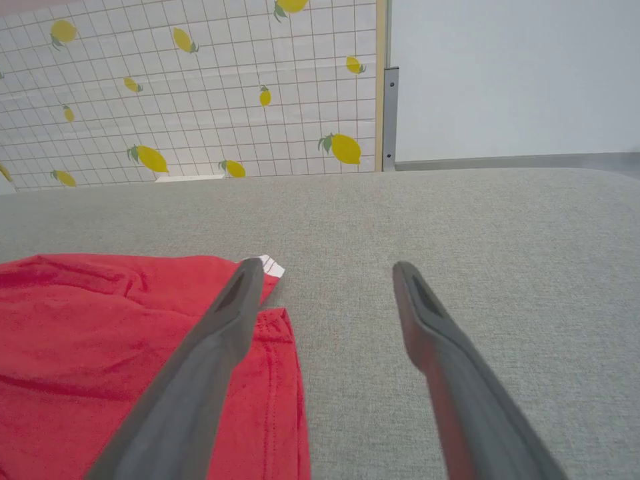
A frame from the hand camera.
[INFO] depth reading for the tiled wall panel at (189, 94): 0.868 meters.
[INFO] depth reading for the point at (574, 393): 0.184 meters.
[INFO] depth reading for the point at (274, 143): 0.929 meters.
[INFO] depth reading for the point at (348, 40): 0.763 meters.
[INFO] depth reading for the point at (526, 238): 0.293 meters.
